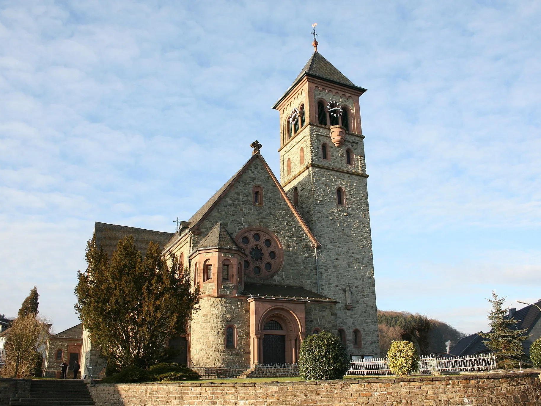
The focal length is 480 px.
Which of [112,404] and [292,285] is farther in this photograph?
[292,285]

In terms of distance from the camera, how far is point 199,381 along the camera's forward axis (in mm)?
19982

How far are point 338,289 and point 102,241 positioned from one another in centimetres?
1965

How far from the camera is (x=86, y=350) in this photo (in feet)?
112

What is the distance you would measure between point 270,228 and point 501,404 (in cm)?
1909

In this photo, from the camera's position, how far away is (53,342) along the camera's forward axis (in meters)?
41.4

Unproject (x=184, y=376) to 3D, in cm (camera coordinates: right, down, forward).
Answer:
(-365, 739, 2066)

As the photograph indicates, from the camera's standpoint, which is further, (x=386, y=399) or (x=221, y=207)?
(x=221, y=207)

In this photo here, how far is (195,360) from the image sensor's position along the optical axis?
88.7 ft

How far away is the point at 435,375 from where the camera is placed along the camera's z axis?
66.7 feet

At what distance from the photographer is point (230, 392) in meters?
16.4

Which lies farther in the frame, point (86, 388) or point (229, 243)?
point (229, 243)

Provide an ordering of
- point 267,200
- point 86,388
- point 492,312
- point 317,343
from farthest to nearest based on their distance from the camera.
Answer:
point 267,200, point 492,312, point 86,388, point 317,343

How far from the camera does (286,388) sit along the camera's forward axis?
15.9 m

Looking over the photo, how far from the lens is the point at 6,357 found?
37.7 meters

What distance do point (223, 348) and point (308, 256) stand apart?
390 inches

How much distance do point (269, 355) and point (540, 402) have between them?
1466cm

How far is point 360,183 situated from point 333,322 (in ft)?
41.0

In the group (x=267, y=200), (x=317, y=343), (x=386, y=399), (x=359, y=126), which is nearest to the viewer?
(x=386, y=399)

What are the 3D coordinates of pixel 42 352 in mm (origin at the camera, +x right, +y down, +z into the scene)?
(-21921, 14347, 46675)

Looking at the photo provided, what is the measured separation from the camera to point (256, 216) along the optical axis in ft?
107

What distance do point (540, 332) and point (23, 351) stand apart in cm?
4359

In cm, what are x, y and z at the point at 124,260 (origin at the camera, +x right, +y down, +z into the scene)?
(-700, 276, 2325)
